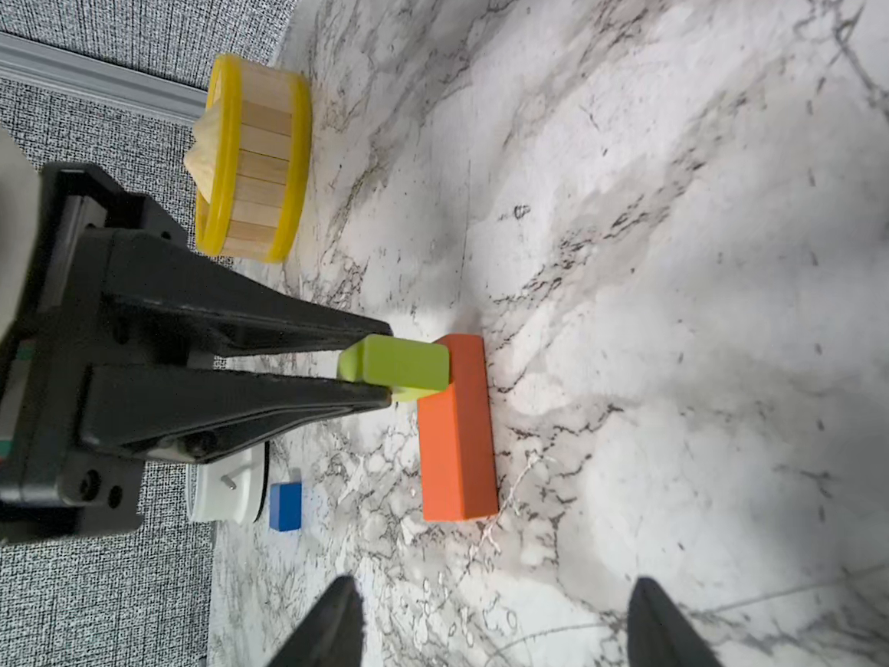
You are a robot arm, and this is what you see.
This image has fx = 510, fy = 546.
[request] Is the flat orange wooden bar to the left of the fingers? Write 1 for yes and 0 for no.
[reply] 1
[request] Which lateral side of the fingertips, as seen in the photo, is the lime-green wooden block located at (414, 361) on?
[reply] left
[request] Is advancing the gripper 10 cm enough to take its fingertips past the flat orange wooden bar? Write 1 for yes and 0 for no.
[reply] 1
